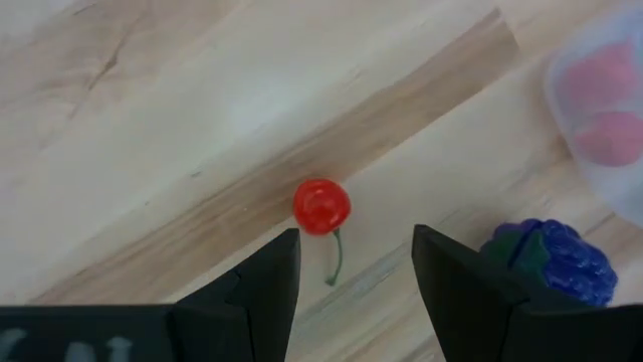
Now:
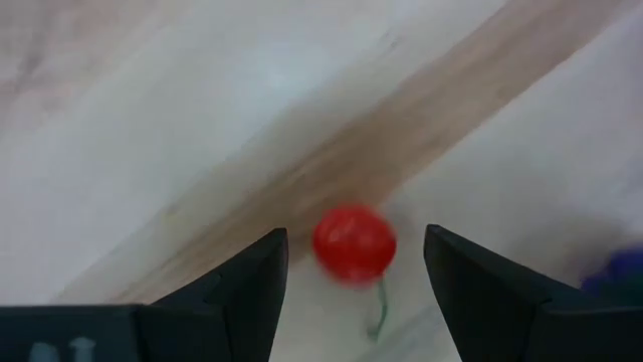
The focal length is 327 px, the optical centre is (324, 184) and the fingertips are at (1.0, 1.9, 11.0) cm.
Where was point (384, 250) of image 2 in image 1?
[342, 213]
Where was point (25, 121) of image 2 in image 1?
[98, 104]
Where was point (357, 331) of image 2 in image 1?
[318, 278]
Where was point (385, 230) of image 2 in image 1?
[344, 199]
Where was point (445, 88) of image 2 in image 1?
[390, 108]
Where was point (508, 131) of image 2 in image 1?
[434, 140]
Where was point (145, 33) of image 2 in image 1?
[192, 52]
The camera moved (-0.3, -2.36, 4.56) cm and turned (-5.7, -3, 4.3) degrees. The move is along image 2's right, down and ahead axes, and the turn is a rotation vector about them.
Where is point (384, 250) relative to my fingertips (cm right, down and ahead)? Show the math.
In image 1: (342, 213)
Lens distortion: small
With the camera's turn undone = (342, 213) rotated by (5.7, 3, -4.3) degrees = (360, 178)
Disparity in y = 178 - 250 = -72 px
Pixels from centre = 178 - 184 = -6 px
Depth = (focal length * move down - pixels from centre * move ahead) / disparity = (327 * (-2.36) - (-6) * 4.56) / (-72) = (-771.72 - (-27.36)) / (-72) = -744.36 / (-72) = 10.3 cm
Right of the camera = (x - centre x) * depth / focal length = (384 - 324) * 10.3 / 327 = 1.9 cm
Down from the camera = (y - centre y) * depth / focal length = (250 - 184) * 10.3 / 327 = 2.1 cm
Offset = (right, down, depth) - fingertips = (1.9, 2.1, 10.3) - (1.0, 1.9, 11.0) = (0.9, 0.2, -0.7) cm
Between the fingers? yes
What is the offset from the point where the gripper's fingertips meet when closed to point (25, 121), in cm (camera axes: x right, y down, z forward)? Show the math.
In image 1: (98, 104)
Lens distortion: small
With the camera's turn undone = (98, 104) rotated by (5.7, 3, -4.3) degrees = (110, 89)
Disparity in x = 110 - 25 = 85 px
Pixels from centre = 110 - 324 = -214 px
Depth = (focal length * move right - pixels from centre * move ahead) / disparity = (327 * (-0.3) - (-214) * 4.56) / 85 = (-98.1 - (-975.84)) / 85 = 877.74 / 85 = 10.3 cm
Right of the camera ≈ -9.6 cm
Down from the camera ≈ -2.0 cm
Offset = (right, down, depth) - fingertips = (-9.6, -2.0, 10.3) - (1.0, 1.9, 11.0) = (-10.6, -3.9, -0.7) cm
Between the fingers? no
